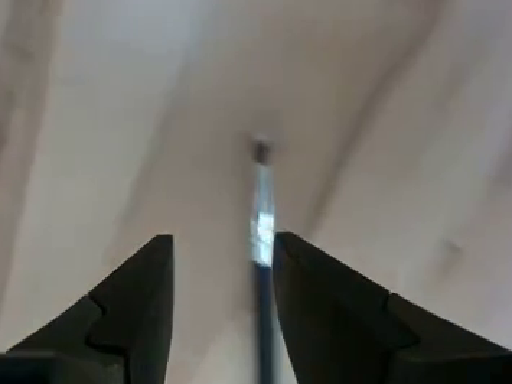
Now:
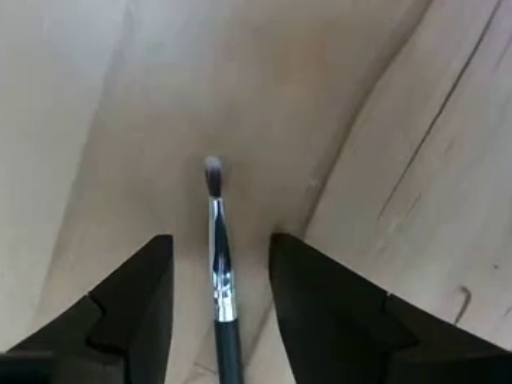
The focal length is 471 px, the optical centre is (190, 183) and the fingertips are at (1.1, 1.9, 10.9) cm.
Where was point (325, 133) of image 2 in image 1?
[346, 120]
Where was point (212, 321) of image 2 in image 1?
[252, 262]
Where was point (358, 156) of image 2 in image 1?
[371, 139]
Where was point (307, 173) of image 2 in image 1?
[333, 148]
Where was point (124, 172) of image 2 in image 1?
[187, 145]
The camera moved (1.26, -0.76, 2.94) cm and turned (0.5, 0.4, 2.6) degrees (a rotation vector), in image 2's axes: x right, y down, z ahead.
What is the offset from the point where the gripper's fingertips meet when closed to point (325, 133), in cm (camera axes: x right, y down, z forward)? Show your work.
Match in image 1: (346, 120)
Lens distortion: small
Corrected for the turn = (346, 120) rotated by (-0.5, -0.4, -2.6) degrees = (339, 117)
Parallax in y = 117 - 133 = -16 px
Pixels from centre = 117 - 183 = -66 px
Depth = (focal length * move down - pixels from centre * move ahead) / parallax = (471 * (-0.76) - (-66) * 2.94) / (-16) = (-357.96 - (-194.04)) / (-16) = -163.92 / (-16) = 10.2 cm
Right of the camera = (x - centre x) * depth / focal length = (325 - 190) * 10.2 / 471 = 2.9 cm
Down from the camera = (y - centre y) * depth / focal length = (133 - 183) * 10.2 / 471 = -1.1 cm
From the fingertips = (right, down, depth) - fingertips = (2.9, -1.1, 10.2) - (1.1, 1.9, 10.9) = (1.8, -3.0, -0.7) cm
Between the fingers? no
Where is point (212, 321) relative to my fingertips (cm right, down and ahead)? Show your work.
Match in image 1: (252, 262)
Lens distortion: small
Corrected for the turn = (252, 262) rotated by (-0.5, -0.4, -2.6) degrees = (252, 263)
Parallax in y = 263 - 321 = -58 px
Pixels from centre = 263 - 183 = 80 px
Depth = (focal length * move down - pixels from centre * move ahead) / parallax = (471 * (-0.76) - 80 * 2.94) / (-58) = (-357.96 - 235.2) / (-58) = -593.16 / (-58) = 10.2 cm
Right of the camera = (x - centre x) * depth / focal length = (212 - 190) * 10.2 / 471 = 0.5 cm
Down from the camera = (y - centre y) * depth / focal length = (321 - 183) * 10.2 / 471 = 3.0 cm
From the fingertips = (right, down, depth) - fingertips = (0.5, 3.0, 10.2) - (1.1, 1.9, 10.9) = (-0.6, 1.1, -0.7) cm
Between the fingers? yes
